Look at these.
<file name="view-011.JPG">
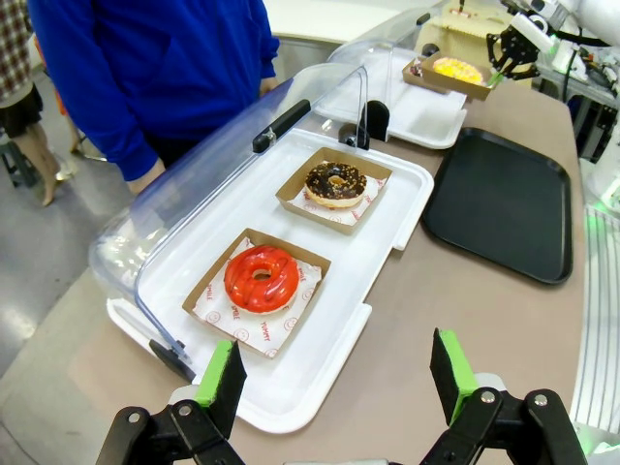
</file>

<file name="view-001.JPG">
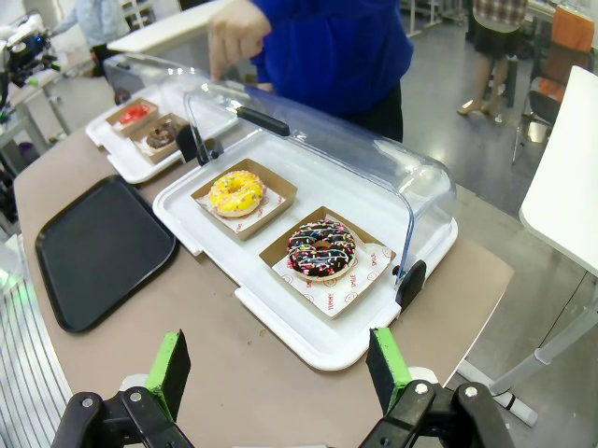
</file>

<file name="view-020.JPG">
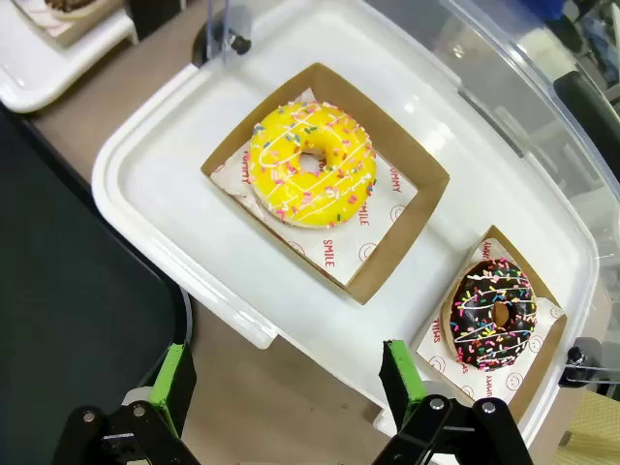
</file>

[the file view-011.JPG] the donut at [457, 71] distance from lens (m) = 0.554
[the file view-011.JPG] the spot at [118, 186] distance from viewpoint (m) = 2.099
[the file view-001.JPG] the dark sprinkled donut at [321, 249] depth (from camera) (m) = 0.452
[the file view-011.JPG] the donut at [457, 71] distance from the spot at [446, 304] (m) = 0.423
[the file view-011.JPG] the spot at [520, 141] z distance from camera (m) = 0.660
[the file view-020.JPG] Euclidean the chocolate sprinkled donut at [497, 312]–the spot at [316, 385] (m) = 0.158
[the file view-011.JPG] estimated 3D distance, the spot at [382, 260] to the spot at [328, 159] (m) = 0.223
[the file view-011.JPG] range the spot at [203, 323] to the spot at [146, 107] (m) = 0.439
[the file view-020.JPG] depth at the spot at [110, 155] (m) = 0.214
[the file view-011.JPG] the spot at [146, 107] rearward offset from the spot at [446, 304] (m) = 0.166
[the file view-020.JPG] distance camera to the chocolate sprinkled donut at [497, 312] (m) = 0.257
